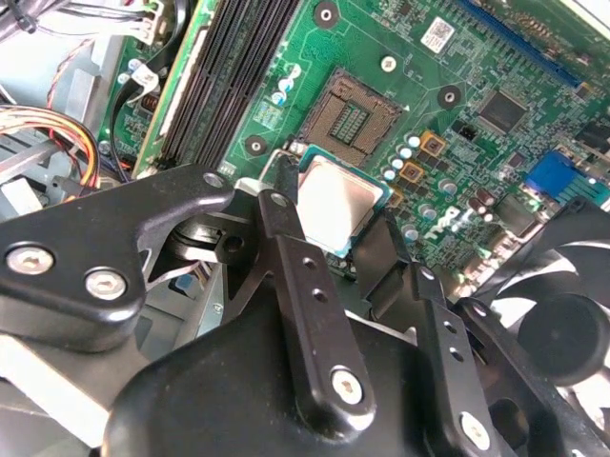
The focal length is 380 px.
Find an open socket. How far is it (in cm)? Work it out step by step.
Location: (352, 116)
Endpoints: (318, 101), (381, 142)
Apparent size = √((381 - 318)² + (142 - 101)²) = 75 px
True size ≈ 4.1 cm
Distance from the camera = focal length · true size / apparent size = 380 · 4.1 / 75 = 20.8 cm
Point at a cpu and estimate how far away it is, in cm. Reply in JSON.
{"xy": [335, 195], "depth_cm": 14.5}
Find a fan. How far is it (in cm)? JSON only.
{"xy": [562, 325], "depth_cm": 14.5}
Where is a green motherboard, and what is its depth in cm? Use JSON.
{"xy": [477, 57], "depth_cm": 18.6}
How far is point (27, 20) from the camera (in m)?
0.127
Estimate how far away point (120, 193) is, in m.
0.085
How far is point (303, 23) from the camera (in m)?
0.180
